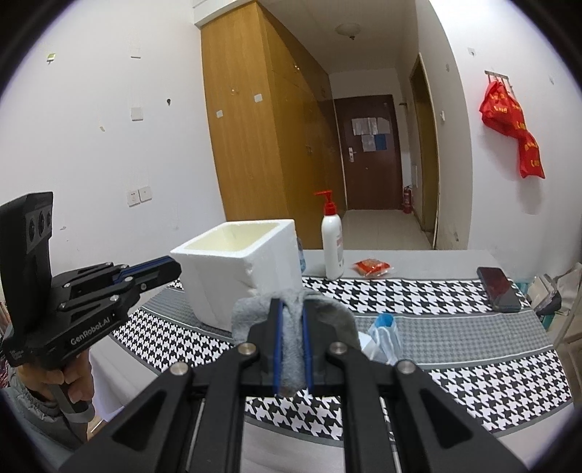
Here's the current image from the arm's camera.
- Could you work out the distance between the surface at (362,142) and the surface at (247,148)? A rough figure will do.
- 9 feet
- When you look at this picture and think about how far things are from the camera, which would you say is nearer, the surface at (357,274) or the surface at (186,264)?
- the surface at (186,264)
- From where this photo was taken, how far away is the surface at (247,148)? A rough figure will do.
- 5 feet
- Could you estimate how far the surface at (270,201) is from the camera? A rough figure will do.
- 5 feet
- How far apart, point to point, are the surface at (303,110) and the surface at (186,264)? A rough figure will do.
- 7 feet
